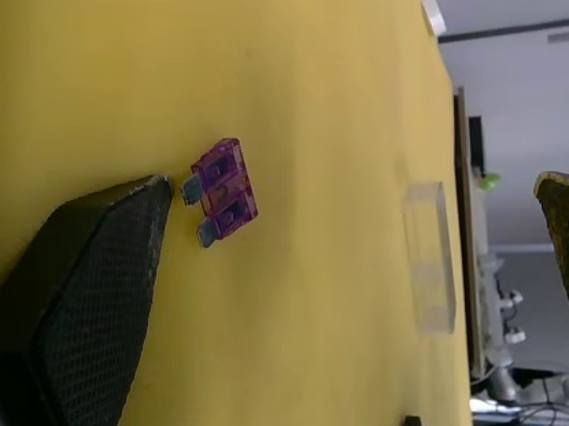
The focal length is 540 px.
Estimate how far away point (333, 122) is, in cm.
21.8
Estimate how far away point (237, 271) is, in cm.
12.7
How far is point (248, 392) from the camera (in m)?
0.13
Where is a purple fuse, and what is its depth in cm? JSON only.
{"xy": [222, 191], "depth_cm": 11.5}
